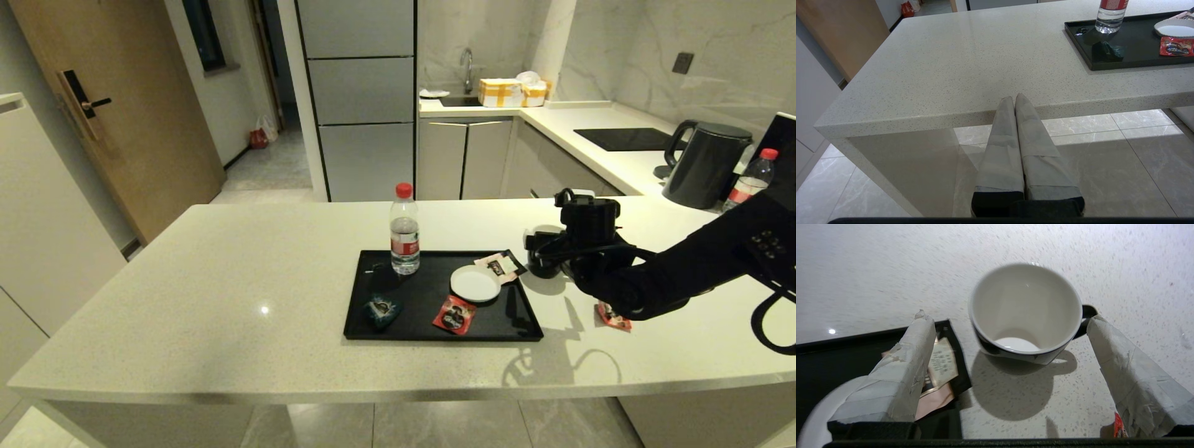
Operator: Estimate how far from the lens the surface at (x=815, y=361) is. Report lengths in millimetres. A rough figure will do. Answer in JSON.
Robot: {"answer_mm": 230}
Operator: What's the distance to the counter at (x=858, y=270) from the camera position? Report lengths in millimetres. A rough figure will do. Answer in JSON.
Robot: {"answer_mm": 305}
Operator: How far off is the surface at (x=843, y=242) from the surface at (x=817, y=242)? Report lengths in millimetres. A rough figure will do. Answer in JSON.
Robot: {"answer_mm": 41}
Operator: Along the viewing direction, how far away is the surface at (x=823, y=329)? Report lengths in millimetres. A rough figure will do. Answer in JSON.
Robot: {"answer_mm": 254}
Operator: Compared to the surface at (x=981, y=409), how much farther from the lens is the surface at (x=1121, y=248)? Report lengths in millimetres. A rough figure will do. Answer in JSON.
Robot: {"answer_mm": 118}
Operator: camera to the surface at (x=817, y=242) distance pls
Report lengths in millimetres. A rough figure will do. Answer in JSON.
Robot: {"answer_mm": 334}
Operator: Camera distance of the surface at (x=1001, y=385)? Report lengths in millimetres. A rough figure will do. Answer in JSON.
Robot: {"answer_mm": 223}
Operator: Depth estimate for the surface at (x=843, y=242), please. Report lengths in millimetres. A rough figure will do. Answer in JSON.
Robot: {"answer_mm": 337}
